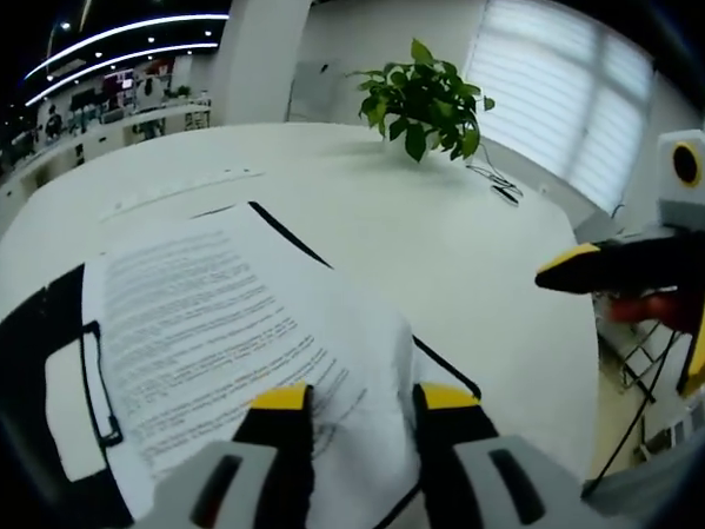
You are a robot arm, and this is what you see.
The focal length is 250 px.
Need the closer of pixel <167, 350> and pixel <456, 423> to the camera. pixel <456, 423>
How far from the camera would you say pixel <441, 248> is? 300 mm
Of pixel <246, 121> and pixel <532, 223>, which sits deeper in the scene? pixel <246, 121>
